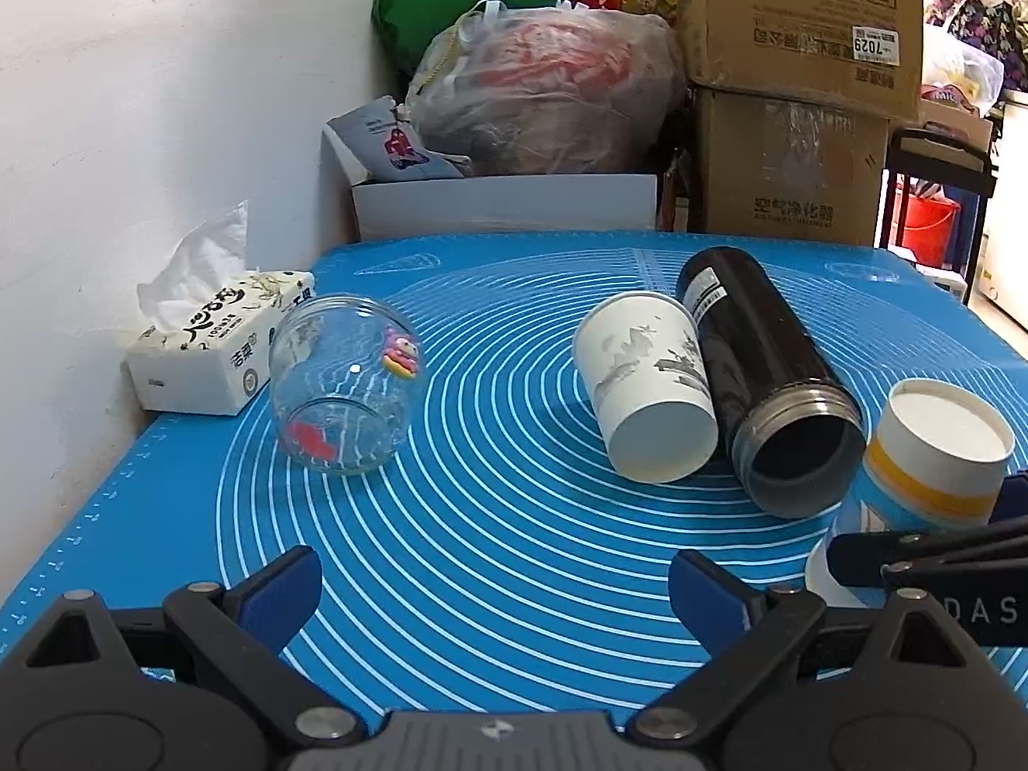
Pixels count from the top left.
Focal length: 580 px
The white paper cup near 634,349 is approximately 2 inches in width.
Of the tissue box near 208,367 and the white paper cup near 634,349, the lower depth value goes to the white paper cup.
The white box near 543,202 has a depth from the camera of 24 inches.
